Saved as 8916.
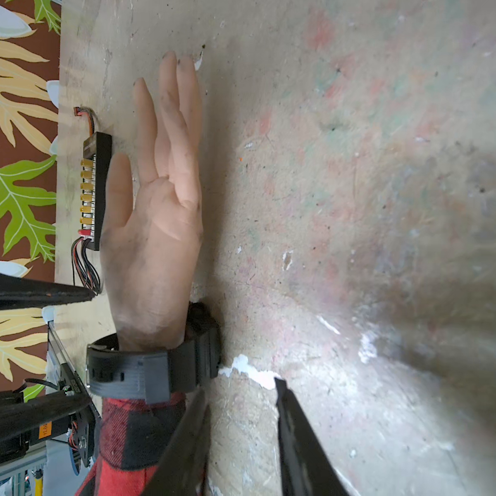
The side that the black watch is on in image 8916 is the left.
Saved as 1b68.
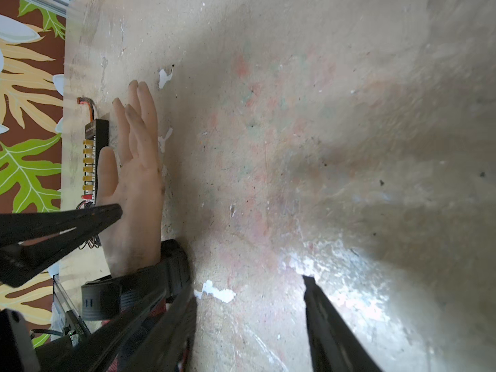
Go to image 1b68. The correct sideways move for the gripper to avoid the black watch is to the right.
